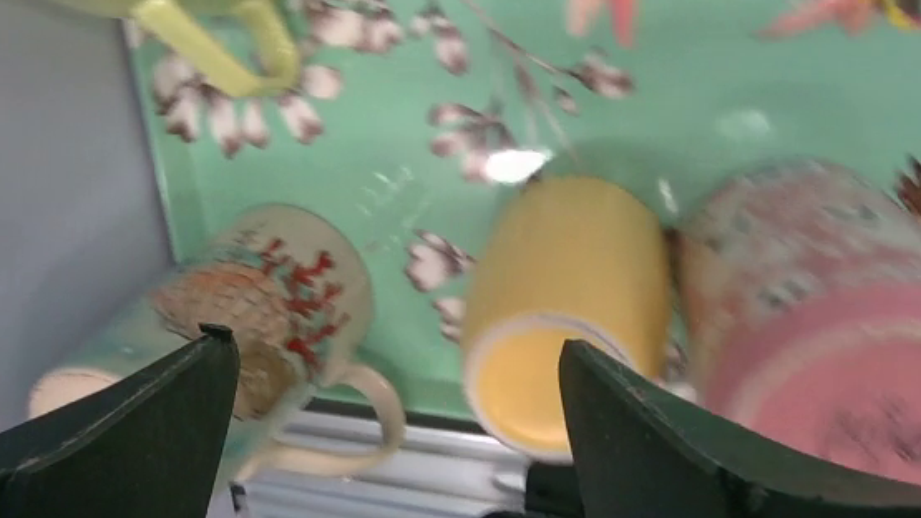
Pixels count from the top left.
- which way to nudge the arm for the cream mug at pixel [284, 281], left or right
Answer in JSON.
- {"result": "left"}
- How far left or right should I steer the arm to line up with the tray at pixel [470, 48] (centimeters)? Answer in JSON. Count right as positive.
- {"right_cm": 2.5}
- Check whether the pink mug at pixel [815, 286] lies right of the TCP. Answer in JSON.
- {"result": true}
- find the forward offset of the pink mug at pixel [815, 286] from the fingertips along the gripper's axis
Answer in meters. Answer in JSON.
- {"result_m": 0.026}
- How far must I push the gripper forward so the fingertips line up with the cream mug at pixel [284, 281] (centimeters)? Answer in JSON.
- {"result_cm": 9.3}
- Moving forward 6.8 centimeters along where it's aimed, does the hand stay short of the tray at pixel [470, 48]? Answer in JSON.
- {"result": true}
